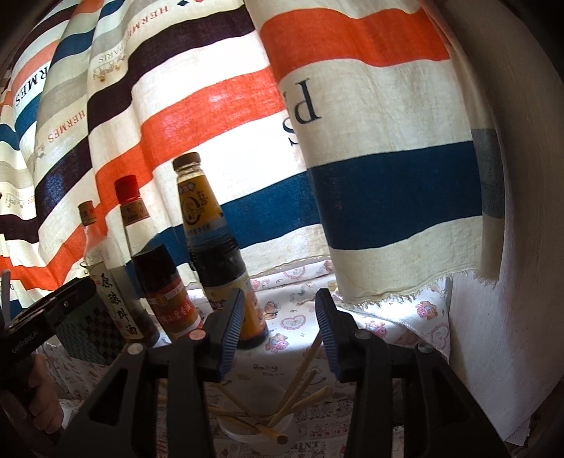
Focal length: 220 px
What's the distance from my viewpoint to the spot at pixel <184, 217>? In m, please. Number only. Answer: 0.213
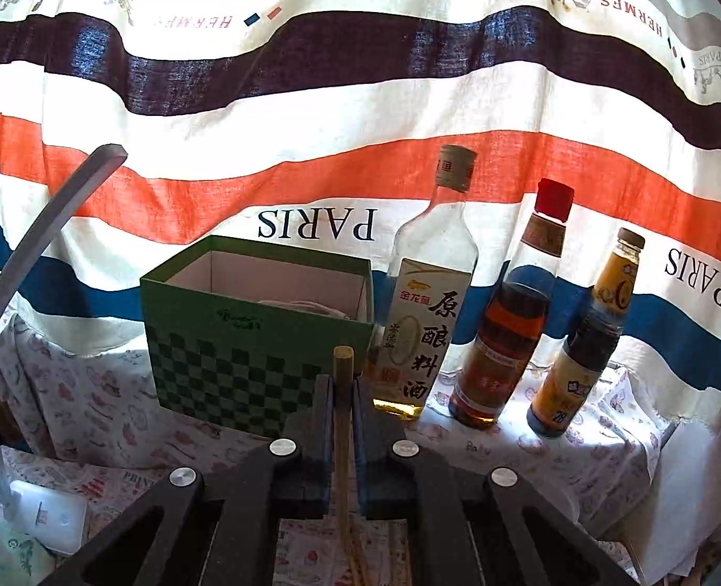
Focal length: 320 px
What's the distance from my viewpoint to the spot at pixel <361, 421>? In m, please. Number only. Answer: 0.092
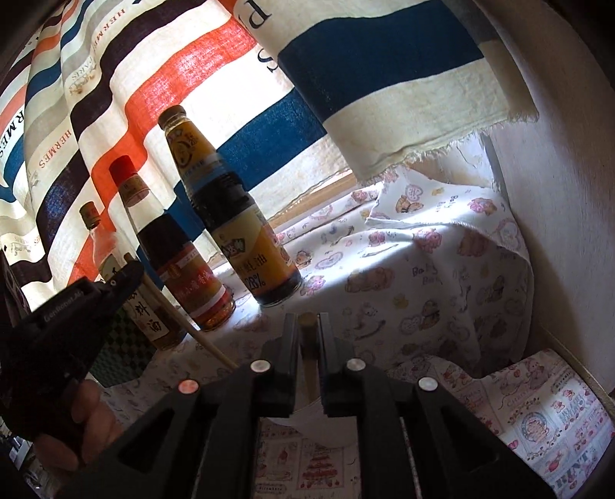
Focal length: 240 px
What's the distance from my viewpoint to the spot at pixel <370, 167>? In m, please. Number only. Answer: 0.143
